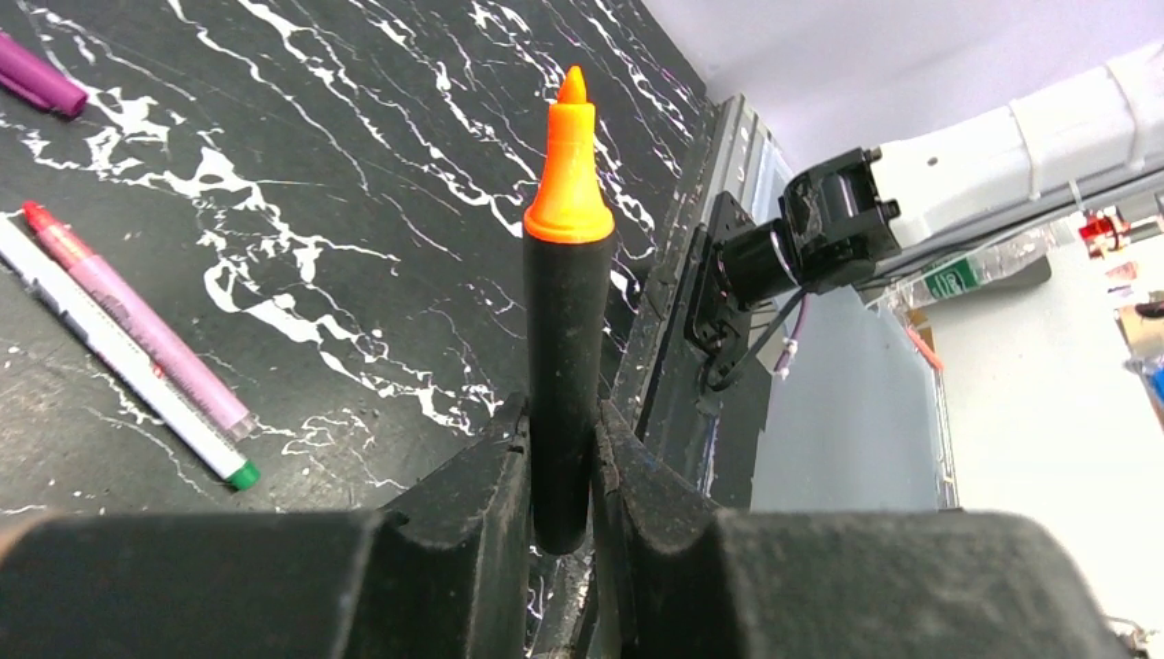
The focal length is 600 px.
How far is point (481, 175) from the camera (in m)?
0.364
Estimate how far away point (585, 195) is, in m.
0.100
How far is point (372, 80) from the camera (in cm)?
32.8
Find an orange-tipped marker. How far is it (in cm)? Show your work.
Pixel: (564, 317)
Edges: (527, 310), (604, 310)
Apparent span = 604 - 527 = 77 px
Actual span ≈ 1.4 cm
Distance = focal length × actual span / apparent span = 600 × 1.4 / 77 = 10.9 cm
